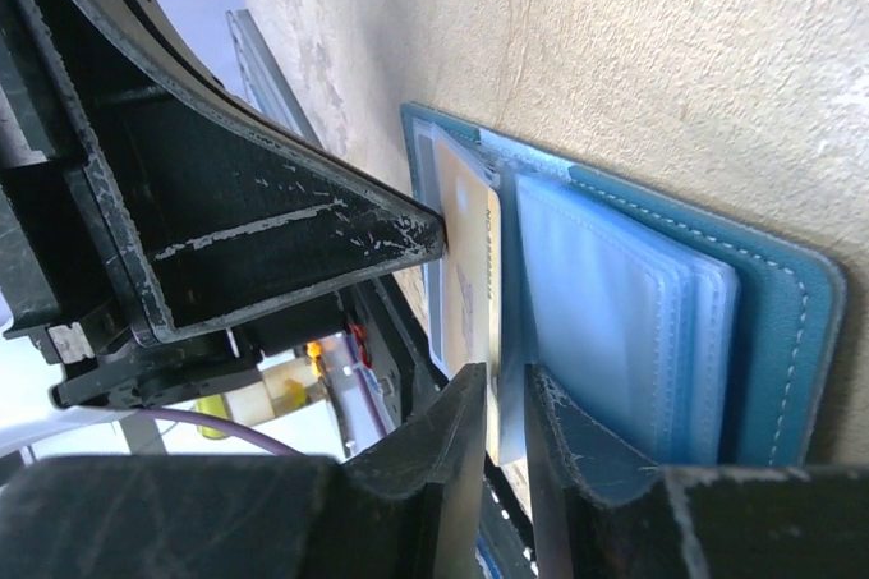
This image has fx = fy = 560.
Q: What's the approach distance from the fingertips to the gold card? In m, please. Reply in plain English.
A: In the gripper's forward direction, the gap from the tips to the gold card measures 0.034 metres.
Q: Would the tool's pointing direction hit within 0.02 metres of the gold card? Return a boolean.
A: false
